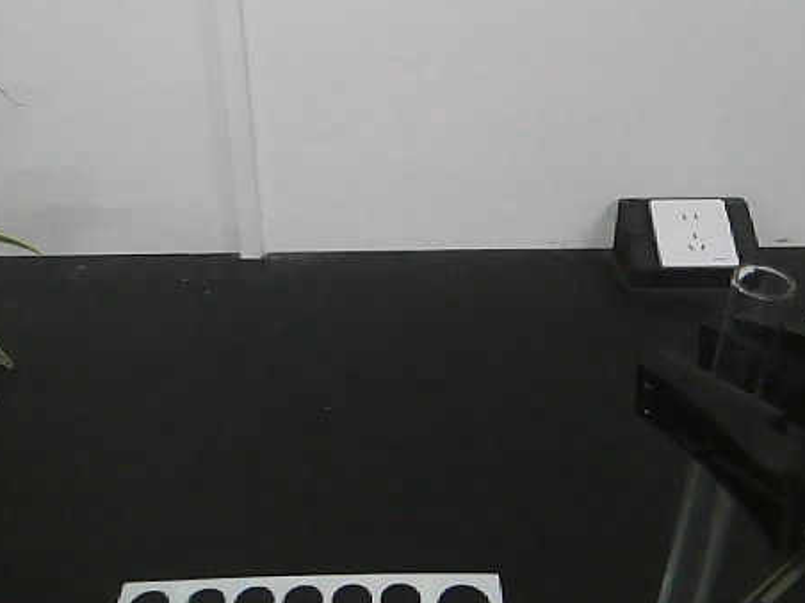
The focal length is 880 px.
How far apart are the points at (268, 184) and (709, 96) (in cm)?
51.2
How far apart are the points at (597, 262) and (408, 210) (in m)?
0.231
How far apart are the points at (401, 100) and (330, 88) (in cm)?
8.0
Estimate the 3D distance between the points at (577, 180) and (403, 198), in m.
0.204
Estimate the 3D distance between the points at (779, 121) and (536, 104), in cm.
28.2
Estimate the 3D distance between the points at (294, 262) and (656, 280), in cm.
41.3
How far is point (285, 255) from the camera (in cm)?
104.2
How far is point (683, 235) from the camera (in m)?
0.983
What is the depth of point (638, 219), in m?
0.999
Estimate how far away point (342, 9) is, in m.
0.933
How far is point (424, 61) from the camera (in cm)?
95.7
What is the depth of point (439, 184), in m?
1.021
